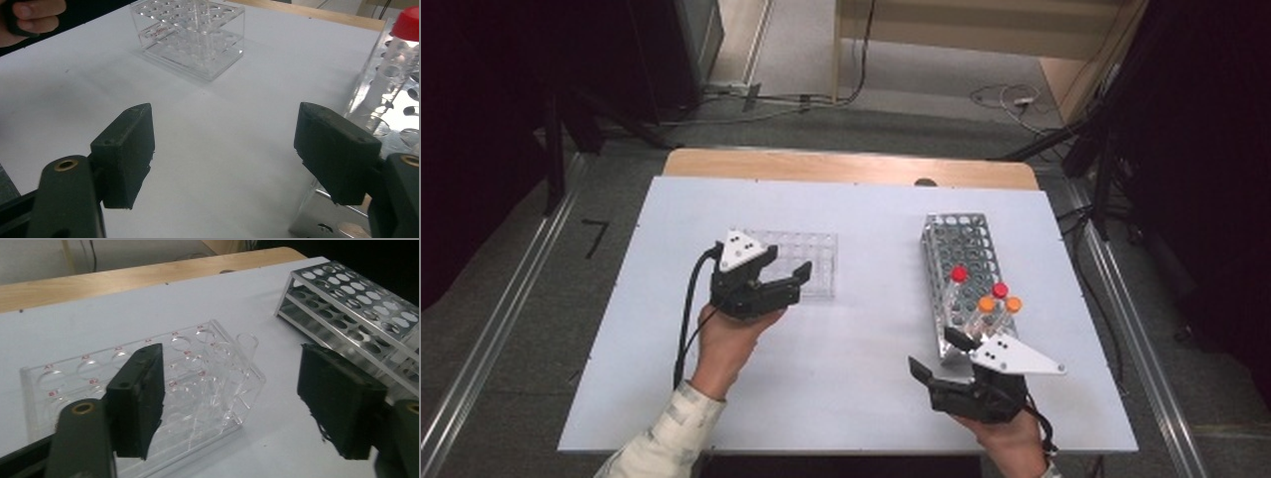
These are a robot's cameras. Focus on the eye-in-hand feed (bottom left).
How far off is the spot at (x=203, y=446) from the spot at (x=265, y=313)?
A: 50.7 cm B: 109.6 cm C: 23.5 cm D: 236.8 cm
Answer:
C
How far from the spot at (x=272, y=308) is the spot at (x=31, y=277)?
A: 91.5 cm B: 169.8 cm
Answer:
B
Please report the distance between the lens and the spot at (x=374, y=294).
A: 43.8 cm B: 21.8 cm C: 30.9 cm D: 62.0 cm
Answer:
C
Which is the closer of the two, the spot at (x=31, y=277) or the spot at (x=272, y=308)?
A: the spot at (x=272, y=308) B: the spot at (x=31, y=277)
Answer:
A
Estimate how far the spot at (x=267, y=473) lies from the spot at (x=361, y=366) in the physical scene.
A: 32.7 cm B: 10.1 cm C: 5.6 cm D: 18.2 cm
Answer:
D
